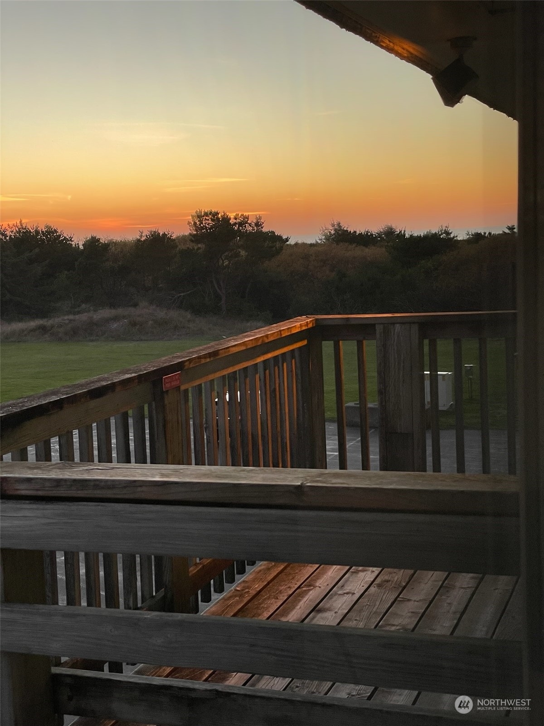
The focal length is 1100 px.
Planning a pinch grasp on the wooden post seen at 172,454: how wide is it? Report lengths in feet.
0.3ft
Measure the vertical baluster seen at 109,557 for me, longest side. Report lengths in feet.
3.0ft
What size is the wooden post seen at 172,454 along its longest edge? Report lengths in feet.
3.0ft
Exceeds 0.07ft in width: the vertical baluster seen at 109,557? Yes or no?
yes
